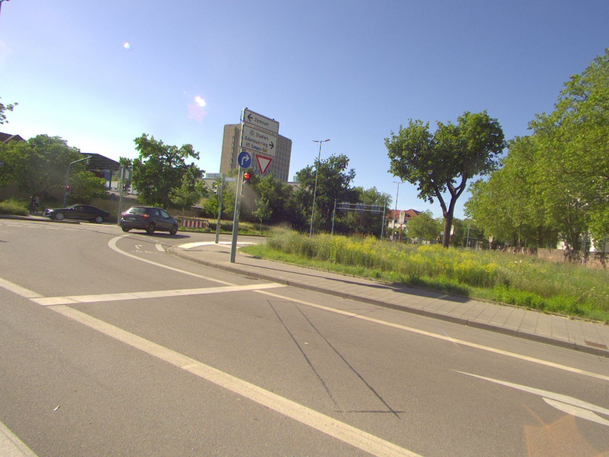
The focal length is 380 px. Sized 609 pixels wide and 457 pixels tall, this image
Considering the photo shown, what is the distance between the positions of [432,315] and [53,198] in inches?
2252

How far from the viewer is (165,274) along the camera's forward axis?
1024 cm

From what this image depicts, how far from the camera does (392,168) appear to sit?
89.8 feet

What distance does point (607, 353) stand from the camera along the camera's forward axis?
6.62 m

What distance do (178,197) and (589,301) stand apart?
51.2m

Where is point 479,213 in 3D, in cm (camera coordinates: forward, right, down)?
(5261, 2519, -210)

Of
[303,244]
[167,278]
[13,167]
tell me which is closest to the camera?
[167,278]

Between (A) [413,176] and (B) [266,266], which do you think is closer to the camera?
(B) [266,266]

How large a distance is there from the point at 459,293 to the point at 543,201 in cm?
3387

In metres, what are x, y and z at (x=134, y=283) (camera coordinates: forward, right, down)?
(8.29, -3.64, 1.15)

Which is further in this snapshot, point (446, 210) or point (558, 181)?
point (558, 181)

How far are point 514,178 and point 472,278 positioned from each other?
31261mm

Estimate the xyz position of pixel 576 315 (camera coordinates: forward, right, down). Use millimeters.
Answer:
(9323, 7077, 2186)

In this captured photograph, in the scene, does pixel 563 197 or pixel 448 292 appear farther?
pixel 563 197

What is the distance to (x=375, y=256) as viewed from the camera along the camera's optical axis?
14535 mm

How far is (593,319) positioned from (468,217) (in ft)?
193

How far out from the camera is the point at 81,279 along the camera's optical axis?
804cm

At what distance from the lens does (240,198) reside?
230 feet

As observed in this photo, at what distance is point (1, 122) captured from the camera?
195ft

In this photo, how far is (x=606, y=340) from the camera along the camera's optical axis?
7.43 metres

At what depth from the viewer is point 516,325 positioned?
7.93 m

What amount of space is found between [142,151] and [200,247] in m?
41.7

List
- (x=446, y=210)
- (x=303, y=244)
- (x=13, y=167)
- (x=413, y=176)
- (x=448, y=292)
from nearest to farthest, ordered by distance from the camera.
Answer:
(x=448, y=292) < (x=303, y=244) < (x=413, y=176) < (x=446, y=210) < (x=13, y=167)
